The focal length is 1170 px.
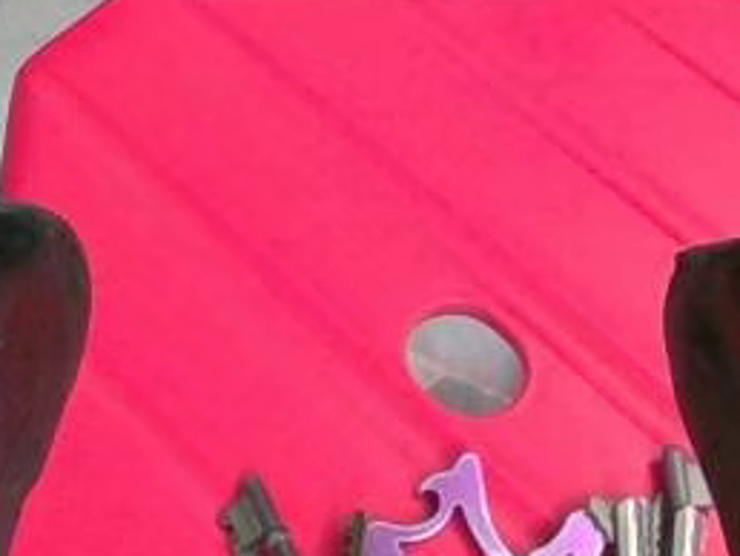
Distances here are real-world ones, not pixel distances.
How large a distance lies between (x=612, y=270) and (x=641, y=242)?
13mm

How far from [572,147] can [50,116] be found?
0.156 metres

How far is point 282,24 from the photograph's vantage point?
359 millimetres

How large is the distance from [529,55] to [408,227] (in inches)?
2.82

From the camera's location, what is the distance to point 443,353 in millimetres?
313

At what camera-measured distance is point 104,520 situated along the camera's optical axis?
0.291 metres

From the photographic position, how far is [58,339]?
0.305ft

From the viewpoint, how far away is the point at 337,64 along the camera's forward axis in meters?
0.353

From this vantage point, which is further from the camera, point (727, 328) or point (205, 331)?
point (205, 331)

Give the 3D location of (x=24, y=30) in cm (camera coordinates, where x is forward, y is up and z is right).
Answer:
(88.4, 19.4, -27.1)

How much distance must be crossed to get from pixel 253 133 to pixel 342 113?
0.027 m

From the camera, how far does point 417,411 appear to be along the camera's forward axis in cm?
30.5

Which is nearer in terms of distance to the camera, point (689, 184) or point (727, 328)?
point (727, 328)

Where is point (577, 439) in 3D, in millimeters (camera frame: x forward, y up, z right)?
(303, -41, 53)

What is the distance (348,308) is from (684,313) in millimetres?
219

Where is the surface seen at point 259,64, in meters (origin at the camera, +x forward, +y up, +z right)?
(0.352, 0.066, -0.034)

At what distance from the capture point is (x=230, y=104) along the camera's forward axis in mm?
345

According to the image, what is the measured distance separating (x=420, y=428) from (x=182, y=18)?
15.1 cm

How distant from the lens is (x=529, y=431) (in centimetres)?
30.3

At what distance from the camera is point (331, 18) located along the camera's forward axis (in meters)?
0.360

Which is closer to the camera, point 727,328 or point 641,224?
point 727,328
